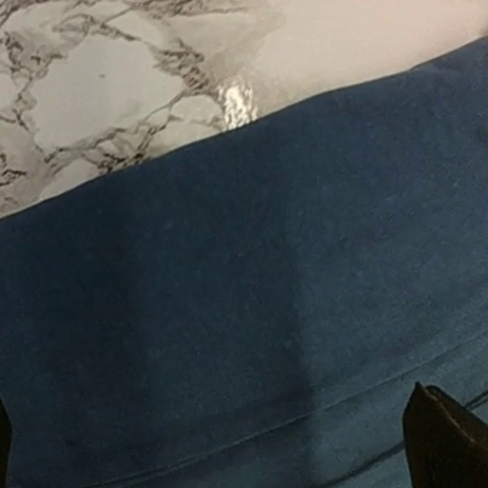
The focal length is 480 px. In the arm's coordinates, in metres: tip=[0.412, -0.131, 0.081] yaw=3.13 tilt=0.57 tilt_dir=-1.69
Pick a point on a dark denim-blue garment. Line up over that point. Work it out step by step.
Dark denim-blue garment: pixel (208, 328)
Spot straight below the gripper: (194, 353)
Gap right in the image ≈ 0.005 m
Gap up in the image ≈ 0.009 m
Image right, in the arm's axes = (cos(yaw), sin(yaw)) = (cos(3.13), sin(3.13)) = (-1.000, 0.012)
Image up, in the arm's axes = (-sin(yaw), cos(yaw)) = (-0.012, -1.000)
Move = gap right × image right + gap up × image up = 0.005 × (-1.000, 0.012) + 0.009 × (-0.012, -1.000) = (-0.005, -0.009) m
Goal = tip + move = (0.412, -0.131) + (-0.005, -0.009) = (0.407, -0.140) m
Distance to move = √((-0.005)² + (-0.009)²) = 0.010 m
Lined up already (within 0.02 m)? 0.010 < 0.02, so yes
